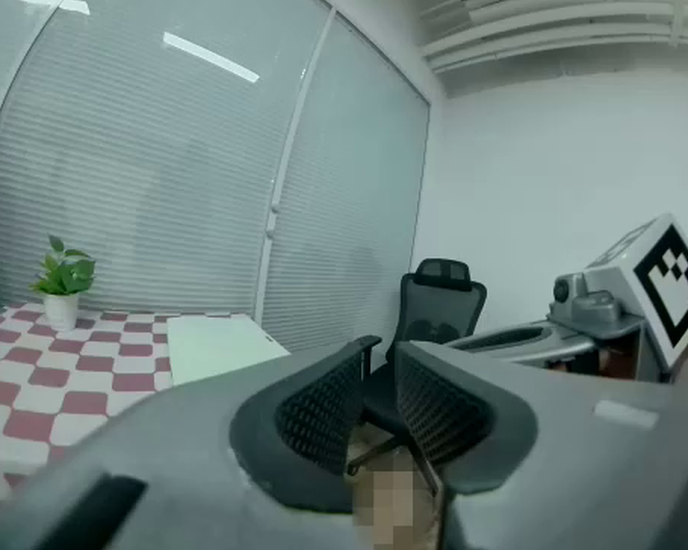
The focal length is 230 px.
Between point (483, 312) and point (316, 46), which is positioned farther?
point (483, 312)

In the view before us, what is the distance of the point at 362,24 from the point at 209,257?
1.585 meters

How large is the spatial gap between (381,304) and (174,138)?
1392 mm

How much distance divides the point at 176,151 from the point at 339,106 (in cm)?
80.8

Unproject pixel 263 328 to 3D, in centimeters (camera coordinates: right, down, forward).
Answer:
(-35.2, 23.9, 100.6)

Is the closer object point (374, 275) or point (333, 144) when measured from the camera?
point (333, 144)

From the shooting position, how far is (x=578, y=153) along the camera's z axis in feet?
3.062

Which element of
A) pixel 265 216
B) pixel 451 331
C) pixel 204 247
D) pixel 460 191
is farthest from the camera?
pixel 460 191

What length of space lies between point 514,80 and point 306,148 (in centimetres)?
196.5

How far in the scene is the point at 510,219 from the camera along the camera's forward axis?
4.242 ft

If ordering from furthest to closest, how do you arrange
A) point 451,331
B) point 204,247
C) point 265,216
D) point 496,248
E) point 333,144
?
point 496,248 > point 451,331 > point 333,144 > point 265,216 > point 204,247

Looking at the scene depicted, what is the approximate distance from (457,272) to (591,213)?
40.62 inches

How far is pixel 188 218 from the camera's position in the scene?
0.729 metres

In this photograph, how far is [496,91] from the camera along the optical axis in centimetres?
129.6

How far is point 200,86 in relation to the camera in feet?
1.978

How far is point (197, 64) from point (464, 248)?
1.808 m

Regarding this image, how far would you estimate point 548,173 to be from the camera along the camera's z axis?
1.100 meters

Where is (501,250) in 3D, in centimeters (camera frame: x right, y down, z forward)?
(107.2, -14.1, 133.4)

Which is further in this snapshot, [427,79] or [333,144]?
[427,79]

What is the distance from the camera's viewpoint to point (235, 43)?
0.603 meters

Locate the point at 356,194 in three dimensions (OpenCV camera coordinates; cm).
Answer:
(6.0, -44.2, 119.5)

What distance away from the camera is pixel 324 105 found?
942mm

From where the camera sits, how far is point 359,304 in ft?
4.513
